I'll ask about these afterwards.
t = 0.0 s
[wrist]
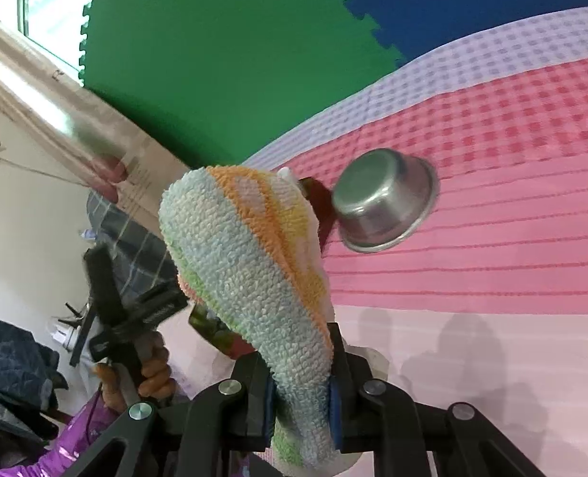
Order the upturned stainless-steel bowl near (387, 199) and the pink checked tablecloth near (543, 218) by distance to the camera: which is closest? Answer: the pink checked tablecloth
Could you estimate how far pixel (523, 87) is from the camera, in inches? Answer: 8.9 in
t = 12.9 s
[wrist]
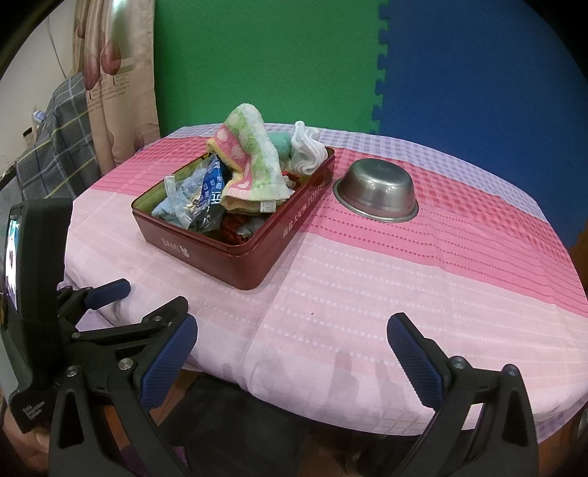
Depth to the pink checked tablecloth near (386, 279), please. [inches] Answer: 8.1 in
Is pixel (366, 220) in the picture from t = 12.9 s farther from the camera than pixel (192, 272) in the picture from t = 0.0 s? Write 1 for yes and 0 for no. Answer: 1
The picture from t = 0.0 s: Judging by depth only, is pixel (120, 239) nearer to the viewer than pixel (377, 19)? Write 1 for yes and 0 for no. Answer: 0
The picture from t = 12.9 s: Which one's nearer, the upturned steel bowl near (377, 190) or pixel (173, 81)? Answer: the upturned steel bowl near (377, 190)
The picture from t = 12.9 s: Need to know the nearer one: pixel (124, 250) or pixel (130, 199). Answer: pixel (124, 250)
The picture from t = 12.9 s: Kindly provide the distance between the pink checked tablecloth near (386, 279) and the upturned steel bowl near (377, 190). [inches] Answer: 4.7 in
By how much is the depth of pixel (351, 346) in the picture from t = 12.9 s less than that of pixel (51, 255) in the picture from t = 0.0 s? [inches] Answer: 39.9 in
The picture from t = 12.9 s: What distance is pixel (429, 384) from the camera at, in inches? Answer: 2.4 in
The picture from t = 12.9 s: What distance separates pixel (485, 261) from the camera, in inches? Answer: 8.5 in
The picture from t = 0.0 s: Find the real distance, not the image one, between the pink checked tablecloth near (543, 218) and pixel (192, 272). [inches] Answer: 9.2 in
